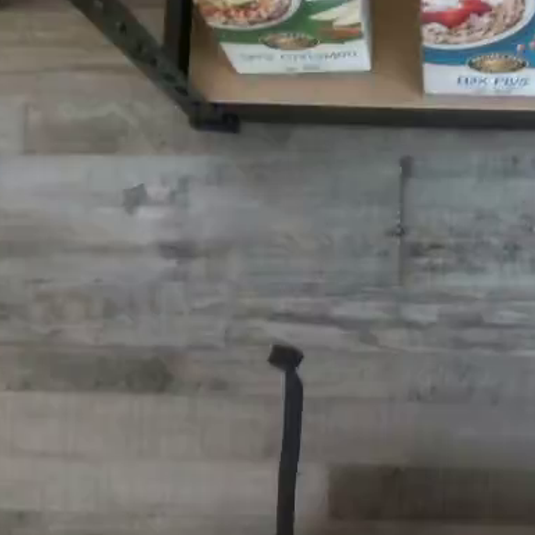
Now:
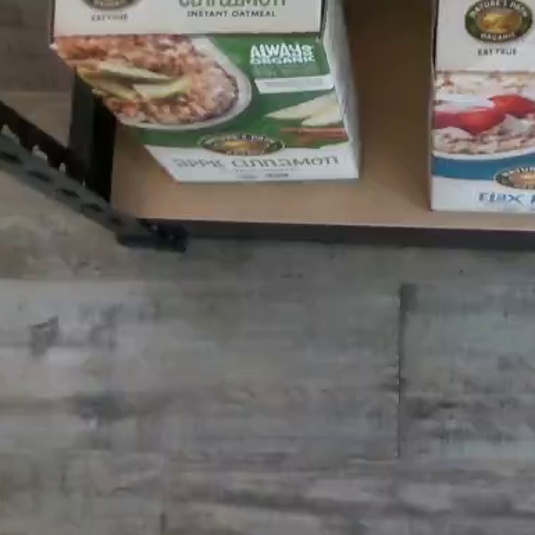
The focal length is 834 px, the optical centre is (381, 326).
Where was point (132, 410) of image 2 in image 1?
[202, 253]
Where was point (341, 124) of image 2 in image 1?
[359, 24]
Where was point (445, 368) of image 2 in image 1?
[435, 220]
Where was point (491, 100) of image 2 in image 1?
[459, 3]
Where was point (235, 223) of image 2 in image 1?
[280, 105]
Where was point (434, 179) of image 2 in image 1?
[425, 66]
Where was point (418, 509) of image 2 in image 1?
[415, 322]
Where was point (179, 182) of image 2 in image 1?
[241, 74]
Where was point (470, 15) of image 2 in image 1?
out of view
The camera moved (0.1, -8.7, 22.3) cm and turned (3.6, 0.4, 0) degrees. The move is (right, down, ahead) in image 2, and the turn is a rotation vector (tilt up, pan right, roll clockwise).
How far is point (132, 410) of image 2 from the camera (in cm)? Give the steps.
In image 1: (202, 253)
Lens distortion: small
Without the rotation = (202, 253) rotated by (-3.6, -0.4, 0) degrees = (197, 306)
Disparity in y = 306 - 410 = -104 px
Pixels from centre = 306 - 326 = -20 px
Depth = (focal length * move down - pixels from centre * move ahead) / disparity = (834 * (-8.7) - (-20) * 22.3) / (-104) = (-7255.8 - (-446)) / (-104) = -6809.8 / (-104) = 65.5 cm
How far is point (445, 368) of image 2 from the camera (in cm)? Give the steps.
In image 1: (435, 220)
Lens distortion: small
Without the rotation = (435, 220) rotated by (-3.6, -0.4, 0) degrees = (429, 273)
Disparity in y = 273 - 368 = -95 px
Pixels from centre = 273 - 326 = -53 px
Depth = (focal length * move down - pixels from centre * move ahead) / disparity = (834 * (-8.7) - (-53) * 22.3) / (-95) = (-7255.8 - (-1181.9)) / (-95) = -6073.9 / (-95) = 63.9 cm
